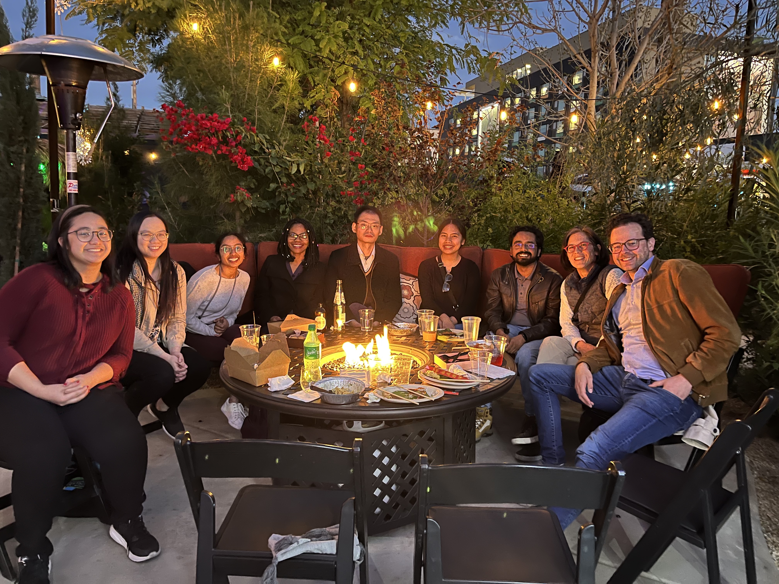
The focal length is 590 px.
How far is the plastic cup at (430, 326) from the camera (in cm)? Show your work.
Endpoints: (428, 315), (428, 341)
True size: about 13.3 cm
Size in the image = 341 - 315 = 26 px
Distance = focal length * true size / size in the image = 590 * 13.3 / 26 = 301.8 cm
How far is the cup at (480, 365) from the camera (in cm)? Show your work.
Endpoints: (480, 349), (480, 377)
True size: about 11.4 cm
Size in the image = 377 - 349 = 28 px
Distance = focal length * true size / size in the image = 590 * 11.4 / 28 = 240.2 cm
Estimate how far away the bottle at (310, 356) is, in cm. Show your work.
Endpoints: (309, 324), (309, 387)
True size: about 25.5 cm
Size in the image = 387 - 324 = 63 px
Distance = focal length * true size / size in the image = 590 * 25.5 / 63 = 238.8 cm
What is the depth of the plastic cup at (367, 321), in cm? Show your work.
Endpoints: (366, 308), (366, 332)
True size: about 13.6 cm
Size in the image = 332 - 308 = 24 px
Distance = focal length * true size / size in the image = 590 * 13.6 / 24 = 334.3 cm
